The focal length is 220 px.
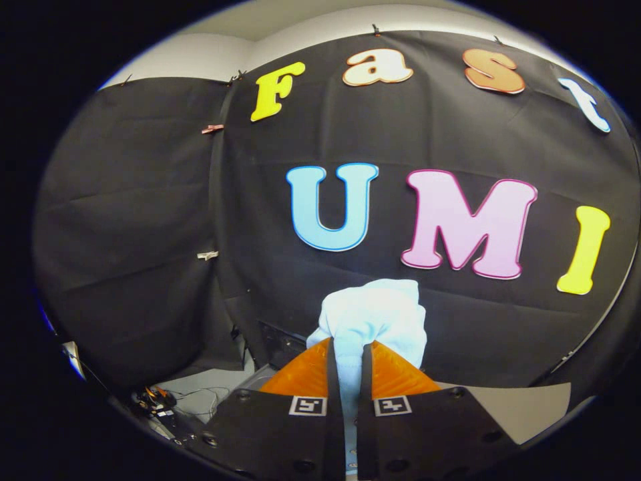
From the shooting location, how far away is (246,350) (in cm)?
129.0

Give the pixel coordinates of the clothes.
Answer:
[374, 314]

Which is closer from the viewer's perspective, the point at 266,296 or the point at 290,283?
the point at 290,283

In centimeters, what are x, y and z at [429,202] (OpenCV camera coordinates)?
(27.6, -11.8, 50.8)

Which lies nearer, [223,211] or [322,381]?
[322,381]

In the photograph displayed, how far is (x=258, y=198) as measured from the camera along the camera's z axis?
85.7cm

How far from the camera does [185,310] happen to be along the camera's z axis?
3.093 ft

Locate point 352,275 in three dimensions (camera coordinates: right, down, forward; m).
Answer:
(0.098, 0.126, 0.674)

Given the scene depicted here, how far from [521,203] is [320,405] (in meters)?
0.603

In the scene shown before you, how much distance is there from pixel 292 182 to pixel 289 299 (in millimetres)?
518

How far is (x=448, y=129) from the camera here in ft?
1.427

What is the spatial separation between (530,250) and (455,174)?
304 mm

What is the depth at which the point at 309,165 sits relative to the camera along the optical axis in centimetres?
69.6

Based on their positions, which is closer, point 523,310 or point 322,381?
point 322,381

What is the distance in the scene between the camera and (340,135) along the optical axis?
61.6 centimetres

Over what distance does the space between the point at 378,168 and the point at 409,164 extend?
0.291ft

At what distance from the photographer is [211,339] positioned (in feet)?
3.654

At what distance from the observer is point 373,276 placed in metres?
0.633
